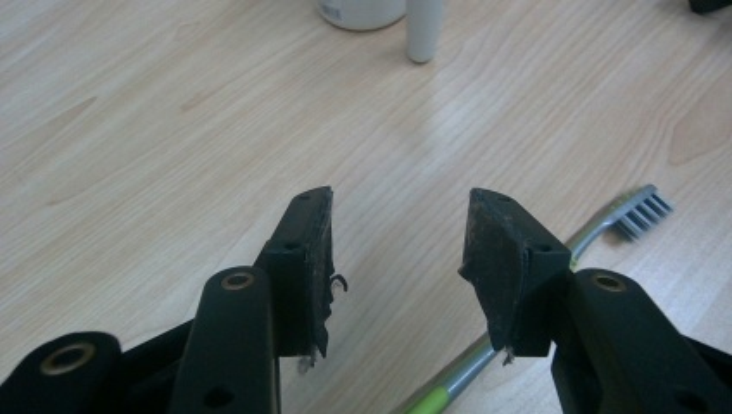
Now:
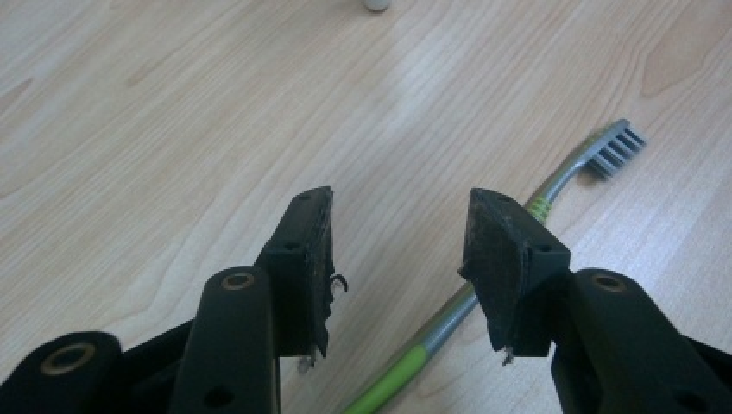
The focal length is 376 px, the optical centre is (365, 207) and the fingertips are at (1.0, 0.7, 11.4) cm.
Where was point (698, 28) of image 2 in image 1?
[724, 104]
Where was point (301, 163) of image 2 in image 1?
[337, 197]
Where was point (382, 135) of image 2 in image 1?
[417, 178]
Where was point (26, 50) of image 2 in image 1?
[94, 72]
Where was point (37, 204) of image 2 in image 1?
[86, 213]
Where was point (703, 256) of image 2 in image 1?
[728, 325]
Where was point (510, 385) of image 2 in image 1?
out of view
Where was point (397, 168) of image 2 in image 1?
[430, 211]
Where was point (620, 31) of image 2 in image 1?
[649, 101]
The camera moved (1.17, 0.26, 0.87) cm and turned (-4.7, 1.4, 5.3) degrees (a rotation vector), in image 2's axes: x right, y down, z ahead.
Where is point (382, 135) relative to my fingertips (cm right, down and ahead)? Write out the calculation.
Match in image 1: (417, 178)
Lens distortion: small
Corrected for the turn = (417, 178) rotated by (4.7, -1.4, -5.3) degrees = (404, 143)
Shift in x = 404 − 382 = 22 px
Pixels from centre = 404 − 365 = 39 px
Depth = (focal length × move right − pixels from centre × move ahead) / shift = (376 × 1.17 − 39 × 0.87) / 22 = (439.92 − 33.93) / 22 = 405.99 / 22 = 18.5 cm
Right of the camera = (x − centre x) × depth / focal length = (382 − 365) × 18.5 / 376 = 0.8 cm
Down from the camera = (y − centre y) × depth / focal length = (135 − 207) × 18.5 / 376 = -3.5 cm
Offset = (right, down, depth) − fingertips = (0.8, -3.5, 18.5) − (1.0, 0.7, 11.4) = (-0.2, -4.2, 7.1) cm
Is that point where the fingertips would close? no
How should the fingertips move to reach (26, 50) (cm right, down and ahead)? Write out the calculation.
Match in image 1: (94, 72)
Lens distortion: small
Corrected for the turn = (94, 72) rotated by (4.7, -1.4, -5.3) degrees = (57, 61)
Shift in x = 57 − 26 = 31 px
Pixels from centre = 57 − 365 = -308 px
Depth = (focal length × move right − pixels from centre × move ahead) / shift = (376 × 1.17 − (-308) × 0.87) / 31 = (439.92 − (-267.96)) / 31 = 707.88 / 31 = 22.8 cm
Right of the camera ≈ -20.7 cm
Down from the camera ≈ -9.6 cm
Offset = (right, down, depth) − fingertips = (-20.7, -9.6, 22.8) − (1.0, 0.7, 11.4) = (-21.7, -10.3, 11.4) cm
Is that point where the fingertips would close? no
